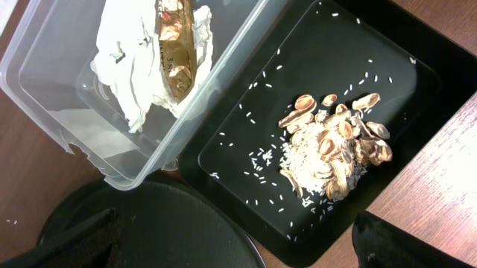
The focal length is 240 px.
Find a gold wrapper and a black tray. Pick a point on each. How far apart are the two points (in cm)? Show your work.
Gold wrapper: at (176, 15), depth: about 27.3 cm
Black tray: at (329, 47), depth: about 27.1 cm
Gap in the image plane: about 17.6 cm
Depth gap = 27.3 - 27.1 = 0.2 cm
Total distance = sqrt(gap in the image plane^2 + depth gap^2) = sqrt(17.6^2 + 0.2^2) = 17.6 cm
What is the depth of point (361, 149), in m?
0.26
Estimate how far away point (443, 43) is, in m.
0.23
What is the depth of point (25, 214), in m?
0.38
